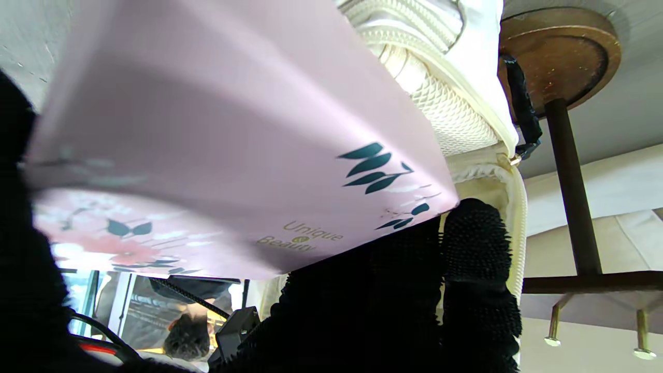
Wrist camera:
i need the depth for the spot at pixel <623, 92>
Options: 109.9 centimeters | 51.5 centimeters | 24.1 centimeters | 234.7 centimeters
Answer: 24.1 centimeters
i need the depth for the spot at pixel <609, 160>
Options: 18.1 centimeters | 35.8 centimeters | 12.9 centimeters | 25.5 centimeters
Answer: 35.8 centimeters
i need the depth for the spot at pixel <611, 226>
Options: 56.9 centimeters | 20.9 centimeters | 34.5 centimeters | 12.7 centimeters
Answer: 34.5 centimeters
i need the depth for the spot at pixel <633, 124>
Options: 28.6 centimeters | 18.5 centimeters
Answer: 28.6 centimeters
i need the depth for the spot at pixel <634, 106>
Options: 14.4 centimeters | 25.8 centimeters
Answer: 25.8 centimeters
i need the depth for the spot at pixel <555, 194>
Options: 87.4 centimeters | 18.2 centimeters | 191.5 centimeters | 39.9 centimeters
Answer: 39.9 centimeters
